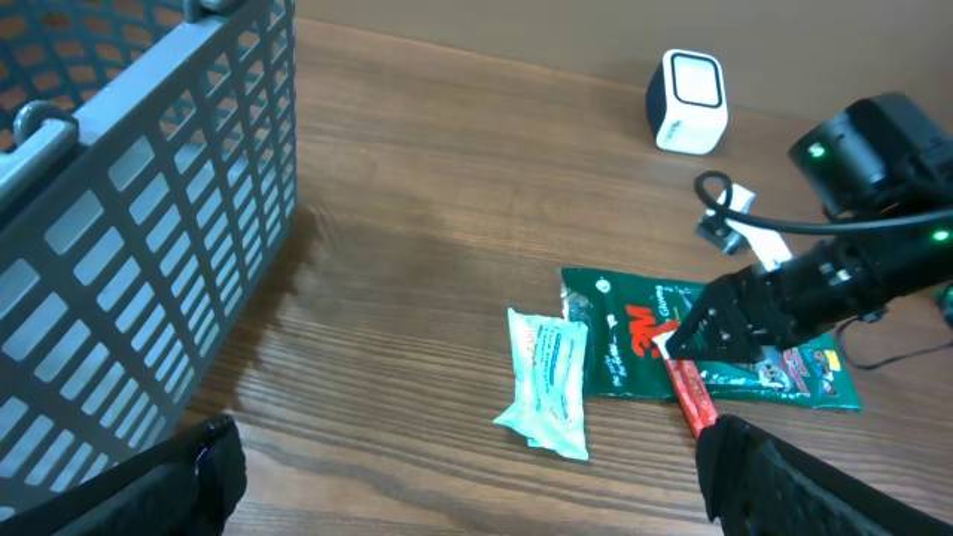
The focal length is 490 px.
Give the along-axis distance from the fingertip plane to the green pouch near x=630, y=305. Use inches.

13.8 in in the pointing direction.

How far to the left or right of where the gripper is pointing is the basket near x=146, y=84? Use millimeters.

145 mm left or so.

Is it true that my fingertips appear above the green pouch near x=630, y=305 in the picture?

No.

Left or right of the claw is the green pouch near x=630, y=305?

The answer is right.

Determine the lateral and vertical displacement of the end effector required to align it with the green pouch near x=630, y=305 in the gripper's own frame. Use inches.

Shift 6.1 in right and 6.9 in down.

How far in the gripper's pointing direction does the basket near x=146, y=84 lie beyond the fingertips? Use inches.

Looks like 6.0 in.

